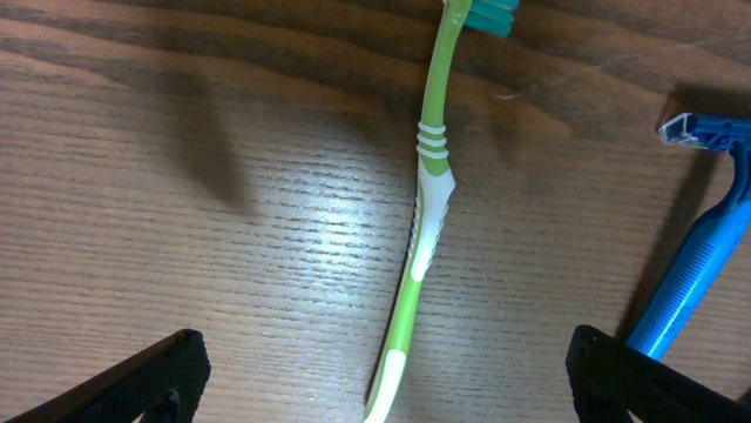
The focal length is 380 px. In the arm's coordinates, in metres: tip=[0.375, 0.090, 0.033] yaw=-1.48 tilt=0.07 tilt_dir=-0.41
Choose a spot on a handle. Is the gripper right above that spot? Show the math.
Handle: at (381, 382)
Spot straight below the gripper: (371, 258)
Error right in the picture ≈ 0.003 m
Error up in the picture ≈ -0.051 m
Picture right, in the arm's axes = (cos(yaw), sin(yaw)) = (cos(-1.48), sin(-1.48)) = (0.091, -0.996)
Picture up, in the arm's axes = (-sin(yaw), cos(yaw)) = (0.996, 0.091)
Move = error right × picture right + error up × picture up = 0.003 × (0.091, -0.996) + (-0.051) × (0.996, 0.091) = (-0.051, -0.008) m
Target = tip + move = (0.375, 0.090) + (-0.051, -0.008) = (0.324, 0.082) m
Distance to move = √((-0.051)² + (-0.008)²) = 0.052 m
Lined up (within 0.02 m)? 0.052 ≥ 0.02, so no
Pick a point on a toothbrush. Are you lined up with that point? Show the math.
Toothbrush: at (419, 235)
Spot straight below the gripper: (371, 258)
Error right in the picture ≈ 0.014 m
Error up in the picture ≈ 0.015 m
Picture right, in the arm's axes = (cos(yaw), sin(yaw)) = (cos(-1.48), sin(-1.48)) = (0.091, -0.996)
Picture up, in the arm's axes = (-sin(yaw), cos(yaw)) = (0.996, 0.091)
Move = error right × picture right + error up × picture up = 0.014 × (0.091, -0.996) + 0.015 × (0.996, 0.091) = (0.016, -0.013) m
Target = tip + move = (0.375, 0.090) + (0.016, -0.013) = (0.391, 0.077) m
Distance to move = √(0.016² + (-0.013)²) = 0.021 m
Lined up (within 0.02 m)? 0.021 ≥ 0.02, so no
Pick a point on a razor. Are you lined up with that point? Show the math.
Razor: at (694, 270)
Spot straight below the gripper: (371, 258)
Error right in the picture ≈ 0.105 m
Error up in the picture ≈ 0.004 m
Picture right, in the arm's axes = (cos(yaw), sin(yaw)) = (cos(-1.48), sin(-1.48)) = (0.091, -0.996)
Picture up, in the arm's axes = (-sin(yaw), cos(yaw)) = (0.996, 0.091)
Move = error right × picture right + error up × picture up = 0.105 × (0.091, -0.996) + 0.004 × (0.996, 0.091) = (0.014, -0.104) m
Target = tip + move = (0.375, 0.090) + (0.014, -0.104) = (0.389, -0.014) m
Distance to move = √(0.014² + (-0.104)²) = 0.105 m
Lined up (within 0.02 m)? 0.105 ≥ 0.02, so no
